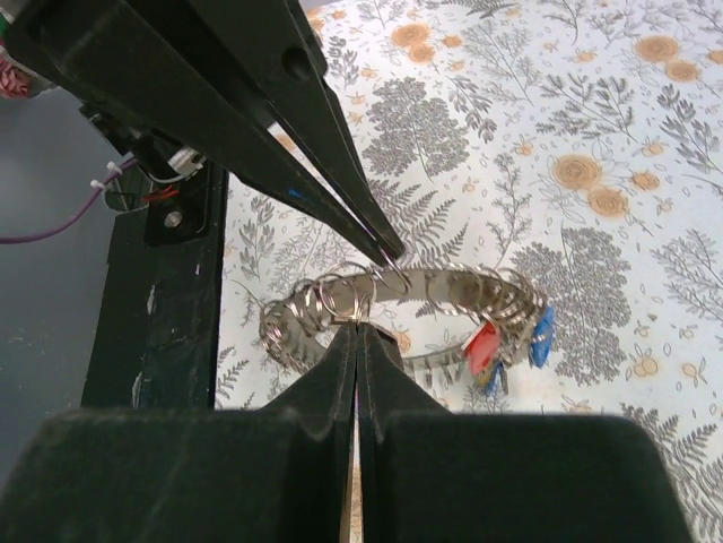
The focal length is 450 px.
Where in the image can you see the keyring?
(452, 285)

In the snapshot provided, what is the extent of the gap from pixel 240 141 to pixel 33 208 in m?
0.538

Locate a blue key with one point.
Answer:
(547, 333)

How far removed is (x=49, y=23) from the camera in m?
0.098

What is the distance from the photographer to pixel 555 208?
0.380 m

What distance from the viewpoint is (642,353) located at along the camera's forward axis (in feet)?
1.014

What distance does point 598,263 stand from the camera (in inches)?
13.70

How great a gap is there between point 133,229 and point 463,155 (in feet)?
1.156

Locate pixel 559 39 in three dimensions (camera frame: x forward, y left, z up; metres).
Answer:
(0.481, -0.216, 0.259)

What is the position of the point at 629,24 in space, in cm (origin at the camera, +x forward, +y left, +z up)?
(47.0, -28.7, 27.0)

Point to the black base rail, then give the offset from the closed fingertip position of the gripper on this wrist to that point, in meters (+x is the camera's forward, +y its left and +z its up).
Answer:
(170, 317), offset (0.259, 0.176, -0.018)

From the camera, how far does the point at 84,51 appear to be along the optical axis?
98mm

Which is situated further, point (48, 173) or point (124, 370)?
point (48, 173)

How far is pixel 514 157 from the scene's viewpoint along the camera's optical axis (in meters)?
0.415

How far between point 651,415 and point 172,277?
41.2 cm

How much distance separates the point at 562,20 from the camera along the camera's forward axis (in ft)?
1.622

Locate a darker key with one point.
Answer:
[494, 379]

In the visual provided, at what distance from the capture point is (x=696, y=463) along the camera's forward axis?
272mm

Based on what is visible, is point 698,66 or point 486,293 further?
point 698,66

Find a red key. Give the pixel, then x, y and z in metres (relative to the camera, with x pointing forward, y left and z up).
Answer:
(482, 345), at (0.207, -0.056, -0.032)

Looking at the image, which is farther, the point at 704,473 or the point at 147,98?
the point at 704,473

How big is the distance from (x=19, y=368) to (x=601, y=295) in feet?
1.703
